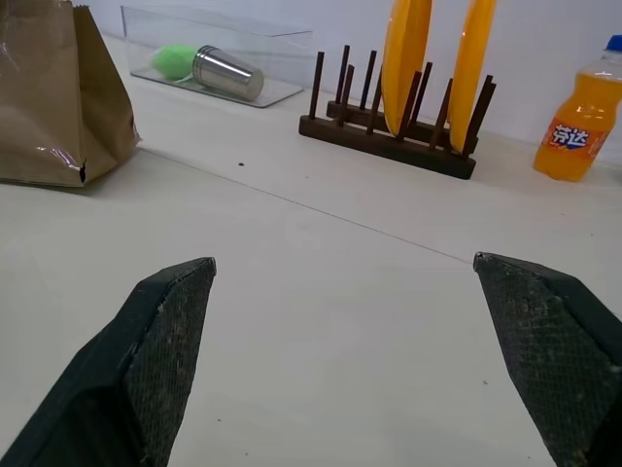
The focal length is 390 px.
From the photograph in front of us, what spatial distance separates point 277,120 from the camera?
0.50 m

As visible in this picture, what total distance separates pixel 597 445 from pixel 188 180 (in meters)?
0.31

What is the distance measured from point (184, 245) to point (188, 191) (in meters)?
0.08

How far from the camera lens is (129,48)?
1.851 ft

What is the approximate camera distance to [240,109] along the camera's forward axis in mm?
519

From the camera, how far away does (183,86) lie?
564 mm

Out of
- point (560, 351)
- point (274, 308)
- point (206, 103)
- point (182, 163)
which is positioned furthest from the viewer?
point (206, 103)

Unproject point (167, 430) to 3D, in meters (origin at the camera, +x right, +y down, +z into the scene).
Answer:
(-0.026, 0.037, 0.071)

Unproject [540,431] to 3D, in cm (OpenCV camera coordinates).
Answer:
(4.7, 4.0, 7.6)

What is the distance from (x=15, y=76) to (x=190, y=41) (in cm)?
33.1

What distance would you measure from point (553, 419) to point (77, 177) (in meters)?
0.30

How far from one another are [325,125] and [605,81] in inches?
11.86

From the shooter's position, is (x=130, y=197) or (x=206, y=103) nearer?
(x=130, y=197)

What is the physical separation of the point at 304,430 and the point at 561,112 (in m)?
0.46

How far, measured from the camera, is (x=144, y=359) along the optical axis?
63mm

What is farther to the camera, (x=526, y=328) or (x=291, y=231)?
(x=291, y=231)

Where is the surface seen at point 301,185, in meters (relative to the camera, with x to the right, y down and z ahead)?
(-0.004, -0.044, 0.351)

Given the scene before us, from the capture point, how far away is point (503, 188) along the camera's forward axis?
0.41 m

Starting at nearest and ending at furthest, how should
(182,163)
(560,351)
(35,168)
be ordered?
(560,351), (35,168), (182,163)

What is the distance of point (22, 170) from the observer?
0.27 meters

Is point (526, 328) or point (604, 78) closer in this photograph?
point (526, 328)

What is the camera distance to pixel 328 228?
293 mm

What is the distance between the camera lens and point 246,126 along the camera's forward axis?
463 millimetres
